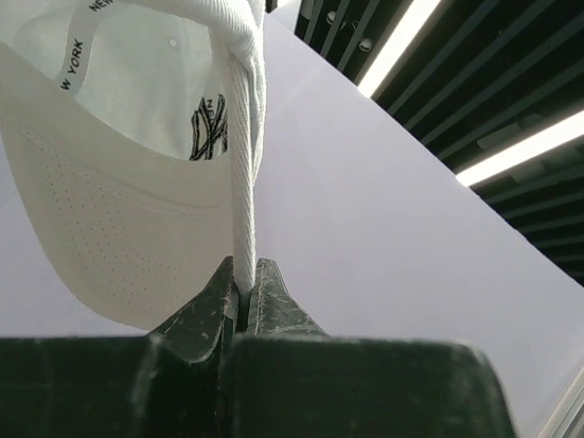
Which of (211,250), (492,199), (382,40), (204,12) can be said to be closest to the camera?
(204,12)

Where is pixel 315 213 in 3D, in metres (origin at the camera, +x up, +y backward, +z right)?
(0.010, -0.805, 0.044)

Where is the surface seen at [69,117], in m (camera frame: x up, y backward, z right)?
(0.050, -0.195, -0.108)

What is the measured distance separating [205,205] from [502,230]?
2.677 ft

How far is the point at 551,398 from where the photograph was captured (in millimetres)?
808

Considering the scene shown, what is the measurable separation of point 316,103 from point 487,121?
6.202ft

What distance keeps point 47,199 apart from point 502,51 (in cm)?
227.7

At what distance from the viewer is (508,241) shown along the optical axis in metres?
0.858

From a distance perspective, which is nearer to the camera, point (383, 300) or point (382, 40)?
point (383, 300)

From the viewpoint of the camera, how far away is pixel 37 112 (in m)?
0.191

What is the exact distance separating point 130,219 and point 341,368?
190 mm

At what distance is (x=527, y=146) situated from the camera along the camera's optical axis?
225.5 cm

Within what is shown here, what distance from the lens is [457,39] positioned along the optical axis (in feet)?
6.894

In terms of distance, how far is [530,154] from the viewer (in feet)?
7.465

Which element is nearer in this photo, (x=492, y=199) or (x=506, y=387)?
(x=506, y=387)

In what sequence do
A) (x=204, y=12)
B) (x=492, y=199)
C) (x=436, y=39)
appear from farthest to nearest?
(x=492, y=199), (x=436, y=39), (x=204, y=12)

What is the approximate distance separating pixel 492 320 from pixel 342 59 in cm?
235.4

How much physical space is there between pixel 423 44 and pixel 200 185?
2449 millimetres

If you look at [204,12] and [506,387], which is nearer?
[204,12]

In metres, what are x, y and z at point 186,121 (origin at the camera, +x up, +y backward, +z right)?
(0.048, -0.201, -0.052)

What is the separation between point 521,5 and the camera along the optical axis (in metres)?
1.811

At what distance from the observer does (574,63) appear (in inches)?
71.28

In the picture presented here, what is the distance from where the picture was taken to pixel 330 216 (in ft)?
2.653
